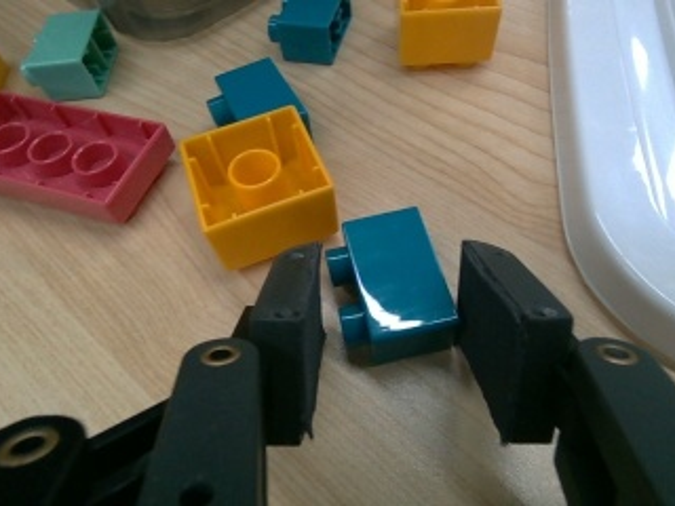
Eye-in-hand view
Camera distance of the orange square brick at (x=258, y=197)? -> around 11.3 cm
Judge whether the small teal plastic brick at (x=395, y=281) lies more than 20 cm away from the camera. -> no
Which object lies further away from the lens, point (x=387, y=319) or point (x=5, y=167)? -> point (x=5, y=167)
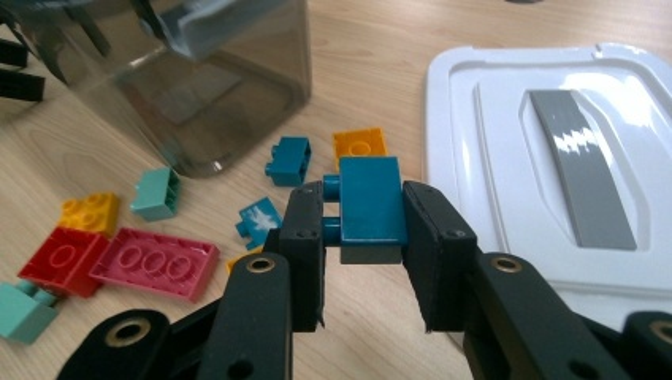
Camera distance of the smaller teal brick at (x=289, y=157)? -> around 22.1 cm
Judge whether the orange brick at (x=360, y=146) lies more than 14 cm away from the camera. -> yes
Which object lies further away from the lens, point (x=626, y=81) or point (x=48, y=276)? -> point (x=626, y=81)
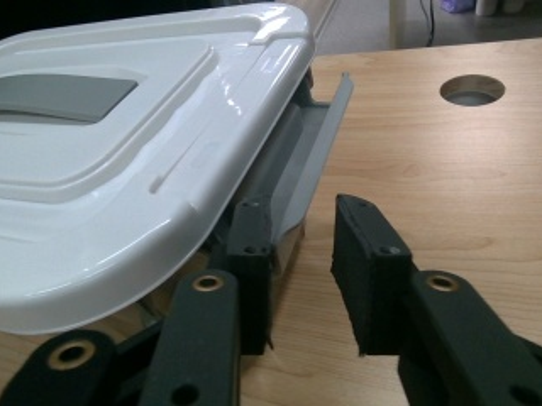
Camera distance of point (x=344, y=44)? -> around 181.6 cm
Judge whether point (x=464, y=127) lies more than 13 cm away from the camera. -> yes
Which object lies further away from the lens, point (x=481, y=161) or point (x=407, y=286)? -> point (x=481, y=161)
